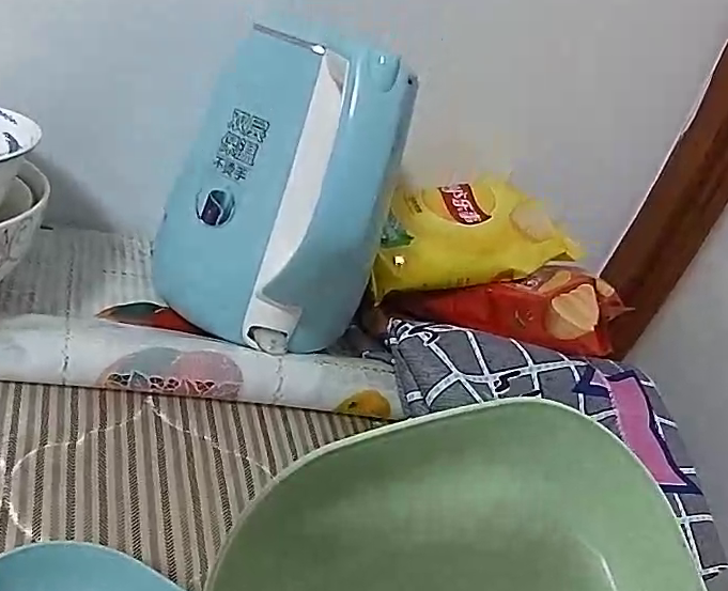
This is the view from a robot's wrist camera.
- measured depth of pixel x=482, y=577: 160 mm
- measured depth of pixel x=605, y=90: 593 mm
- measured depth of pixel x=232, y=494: 323 mm
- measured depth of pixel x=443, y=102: 553 mm
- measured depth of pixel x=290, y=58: 362 mm
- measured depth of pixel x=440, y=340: 413 mm
